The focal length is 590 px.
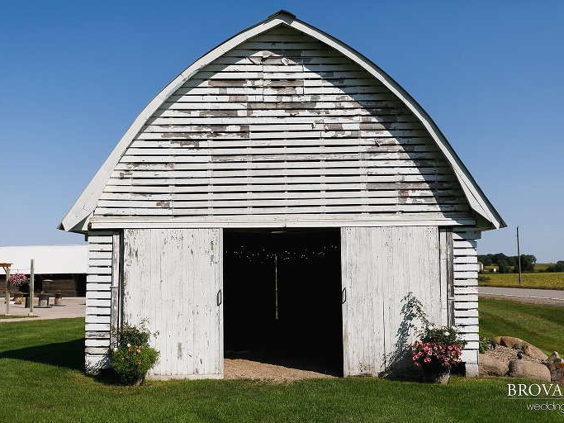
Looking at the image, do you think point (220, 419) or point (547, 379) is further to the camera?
point (547, 379)

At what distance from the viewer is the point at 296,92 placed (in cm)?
1115

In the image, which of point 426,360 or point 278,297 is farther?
point 278,297

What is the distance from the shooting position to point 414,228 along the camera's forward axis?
11.1 m

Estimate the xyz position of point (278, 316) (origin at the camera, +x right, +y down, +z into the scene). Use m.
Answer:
(-0.14, 4.50, 25.53)

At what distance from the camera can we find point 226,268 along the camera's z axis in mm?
23158

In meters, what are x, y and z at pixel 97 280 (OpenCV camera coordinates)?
(-3.39, 1.27, 10.93)

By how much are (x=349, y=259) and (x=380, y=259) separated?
1.89ft

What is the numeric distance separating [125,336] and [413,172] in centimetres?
601

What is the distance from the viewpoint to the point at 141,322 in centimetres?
1081

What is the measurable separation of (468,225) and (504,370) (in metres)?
2.88

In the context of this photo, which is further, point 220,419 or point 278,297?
point 278,297

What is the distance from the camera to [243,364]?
497 inches

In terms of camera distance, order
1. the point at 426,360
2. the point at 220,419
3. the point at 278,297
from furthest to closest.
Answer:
the point at 278,297 > the point at 426,360 > the point at 220,419

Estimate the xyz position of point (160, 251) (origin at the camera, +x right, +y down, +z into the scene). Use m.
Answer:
(-2.25, 0.74, 10.99)

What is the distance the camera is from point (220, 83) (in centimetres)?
1113

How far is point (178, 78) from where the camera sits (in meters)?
10.7

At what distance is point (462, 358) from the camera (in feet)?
35.8

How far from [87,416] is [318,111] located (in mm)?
6481

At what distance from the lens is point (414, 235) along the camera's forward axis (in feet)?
36.5

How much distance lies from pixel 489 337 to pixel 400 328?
9732 millimetres

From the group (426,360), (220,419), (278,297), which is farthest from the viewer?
(278,297)

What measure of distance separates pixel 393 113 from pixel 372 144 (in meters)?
0.72
